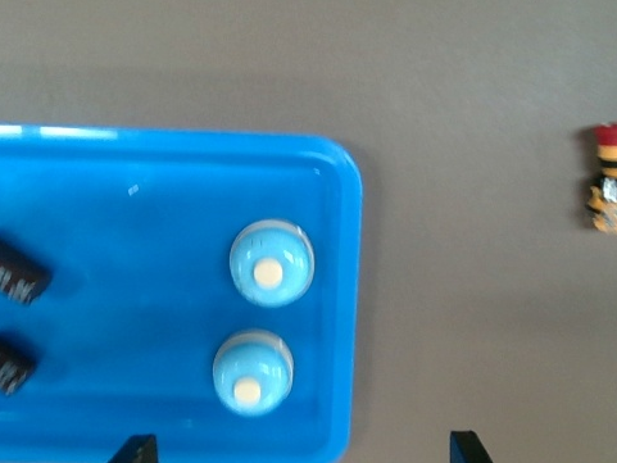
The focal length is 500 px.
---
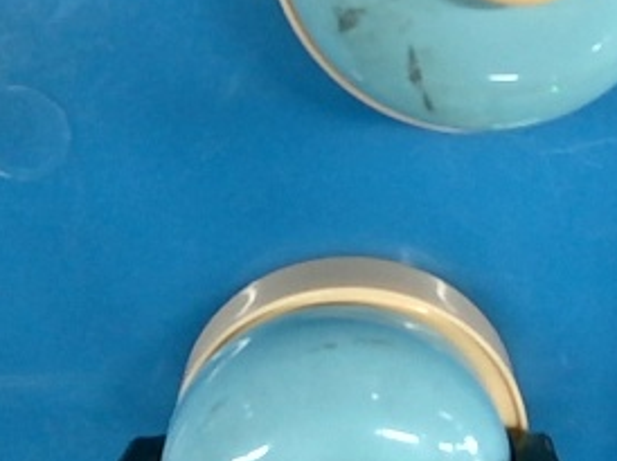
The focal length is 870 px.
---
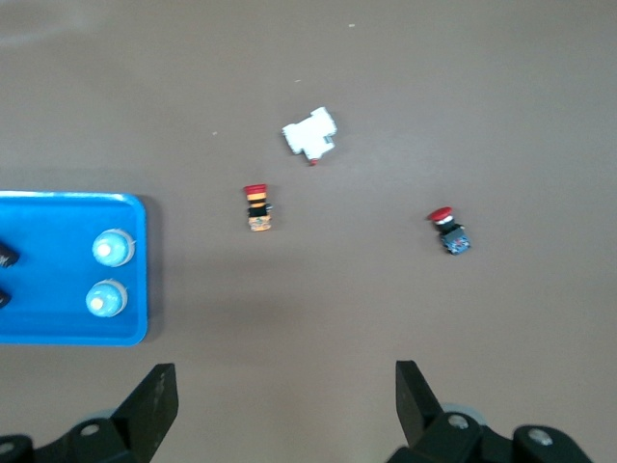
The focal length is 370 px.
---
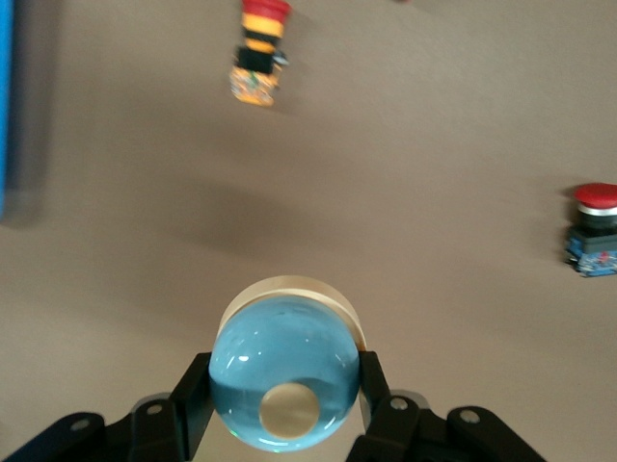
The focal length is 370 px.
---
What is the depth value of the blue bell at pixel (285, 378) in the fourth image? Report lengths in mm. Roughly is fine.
Approximately 123 mm.
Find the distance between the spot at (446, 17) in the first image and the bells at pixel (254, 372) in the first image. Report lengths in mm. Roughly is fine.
Approximately 290 mm.
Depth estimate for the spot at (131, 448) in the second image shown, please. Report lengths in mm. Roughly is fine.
Approximately 157 mm.
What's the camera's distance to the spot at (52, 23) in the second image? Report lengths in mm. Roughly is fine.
Approximately 144 mm.
